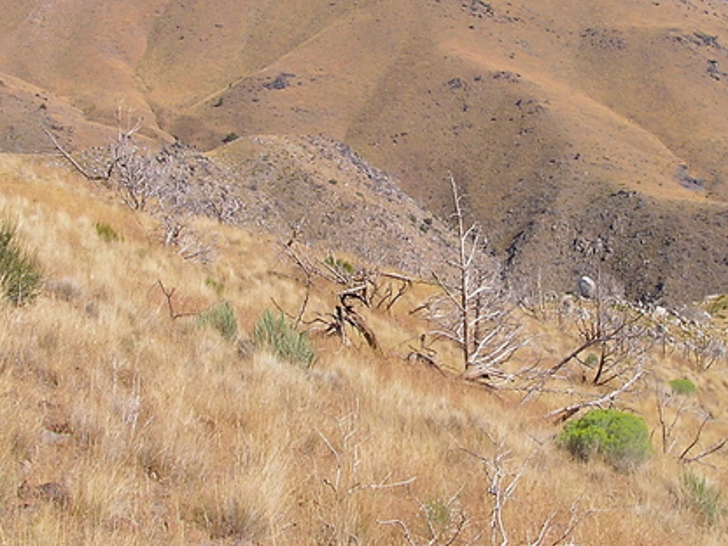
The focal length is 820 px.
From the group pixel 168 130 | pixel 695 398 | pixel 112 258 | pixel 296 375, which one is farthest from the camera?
pixel 168 130

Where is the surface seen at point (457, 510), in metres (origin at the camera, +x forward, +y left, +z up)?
(4.21, -0.48, -1.19)

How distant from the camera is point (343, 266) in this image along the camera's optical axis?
42.6ft

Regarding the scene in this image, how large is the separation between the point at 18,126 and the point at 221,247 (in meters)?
43.6

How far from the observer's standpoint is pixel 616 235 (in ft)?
175

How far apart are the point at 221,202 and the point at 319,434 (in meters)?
26.4

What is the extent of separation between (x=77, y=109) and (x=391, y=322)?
61163mm

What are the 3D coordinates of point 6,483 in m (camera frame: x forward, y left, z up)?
(3.42, 1.40, -0.82)

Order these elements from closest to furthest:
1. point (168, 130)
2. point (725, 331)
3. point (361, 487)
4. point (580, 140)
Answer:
point (361, 487) < point (725, 331) < point (580, 140) < point (168, 130)

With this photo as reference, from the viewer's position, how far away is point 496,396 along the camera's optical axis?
28.9 feet

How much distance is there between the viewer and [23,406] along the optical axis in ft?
14.0

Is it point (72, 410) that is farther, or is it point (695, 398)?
point (695, 398)

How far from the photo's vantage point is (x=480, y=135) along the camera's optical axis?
66165mm

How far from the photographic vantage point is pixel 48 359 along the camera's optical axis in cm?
506

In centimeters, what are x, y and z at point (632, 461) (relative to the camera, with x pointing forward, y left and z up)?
(677, -224, -156)

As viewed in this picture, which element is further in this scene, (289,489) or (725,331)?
(725,331)

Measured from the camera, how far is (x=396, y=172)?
6533cm

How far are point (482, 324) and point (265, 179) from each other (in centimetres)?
3003

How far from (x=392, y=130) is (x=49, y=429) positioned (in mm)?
66699

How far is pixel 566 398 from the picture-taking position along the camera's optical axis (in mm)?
10554

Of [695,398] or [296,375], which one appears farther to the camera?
[695,398]

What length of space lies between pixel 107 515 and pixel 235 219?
25.8m

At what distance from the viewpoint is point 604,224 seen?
5454 cm
